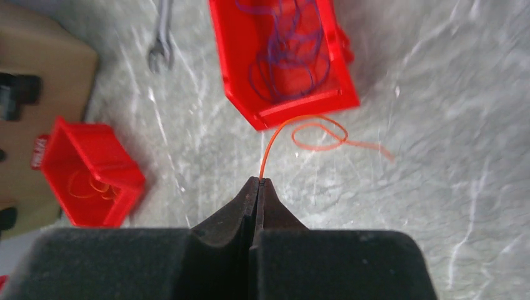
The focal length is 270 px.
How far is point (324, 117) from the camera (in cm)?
31.2
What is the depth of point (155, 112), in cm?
44.3
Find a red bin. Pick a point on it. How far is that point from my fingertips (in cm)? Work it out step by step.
Where the fingertips would meet: pixel (259, 183), depth ≈ 14.9 cm
Red bin: pixel (115, 178), depth ≈ 41.4 cm
Ahead = object depth − fingertip depth = 41.4 − 14.9 = 26.5 cm
Right of the fingertips ≈ -23.2 cm
Down from the fingertips ≈ 2.7 cm
Distance = √(ahead² + right² + down²) = √(26.5² + (-23.2)² + 2.7²) = 35.3 cm
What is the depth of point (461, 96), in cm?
25.0
